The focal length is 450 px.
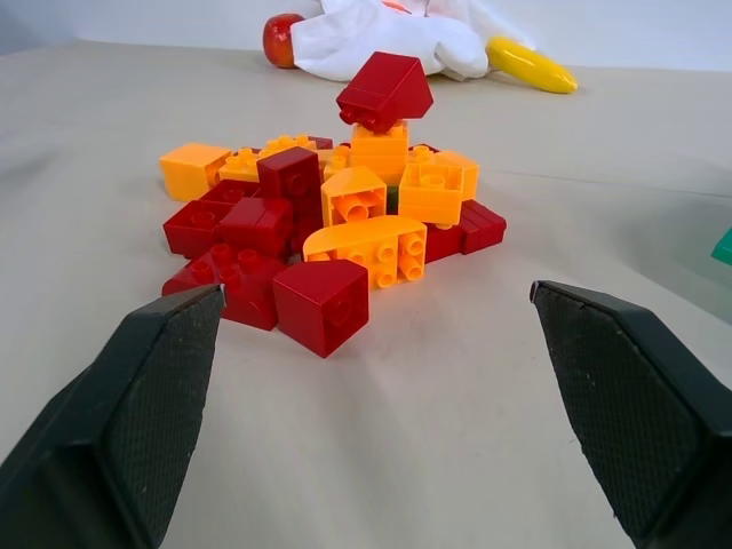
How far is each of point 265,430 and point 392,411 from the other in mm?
48

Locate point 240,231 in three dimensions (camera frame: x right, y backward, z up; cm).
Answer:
(-5.7, -21.6, 2.0)

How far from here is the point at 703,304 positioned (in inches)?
8.30

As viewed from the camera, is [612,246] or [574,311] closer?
[574,311]

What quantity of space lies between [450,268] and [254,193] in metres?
0.12

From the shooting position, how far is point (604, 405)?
0.08 m

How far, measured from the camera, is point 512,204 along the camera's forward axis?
0.981 feet

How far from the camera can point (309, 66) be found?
58.3cm

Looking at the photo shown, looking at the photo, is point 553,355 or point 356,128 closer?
point 553,355

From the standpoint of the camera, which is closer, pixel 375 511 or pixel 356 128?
pixel 375 511

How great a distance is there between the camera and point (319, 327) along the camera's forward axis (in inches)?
7.11

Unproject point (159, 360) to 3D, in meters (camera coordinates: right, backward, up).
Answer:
(-0.031, -0.069, -0.013)

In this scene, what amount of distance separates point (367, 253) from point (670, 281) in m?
0.16

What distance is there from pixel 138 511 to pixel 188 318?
1.24 inches

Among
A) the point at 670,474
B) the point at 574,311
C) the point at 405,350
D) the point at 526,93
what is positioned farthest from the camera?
the point at 526,93

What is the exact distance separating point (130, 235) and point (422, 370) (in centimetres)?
19.9

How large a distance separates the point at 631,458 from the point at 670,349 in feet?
0.06

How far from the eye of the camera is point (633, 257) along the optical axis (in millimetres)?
246

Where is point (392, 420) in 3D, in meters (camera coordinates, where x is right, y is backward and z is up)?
(0.012, -0.168, -0.054)

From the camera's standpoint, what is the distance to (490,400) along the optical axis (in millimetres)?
174

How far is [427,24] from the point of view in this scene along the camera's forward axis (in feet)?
1.77

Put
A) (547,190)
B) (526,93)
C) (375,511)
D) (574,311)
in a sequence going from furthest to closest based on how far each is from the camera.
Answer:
(526,93)
(547,190)
(375,511)
(574,311)

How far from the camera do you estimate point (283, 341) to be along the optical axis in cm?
20.1
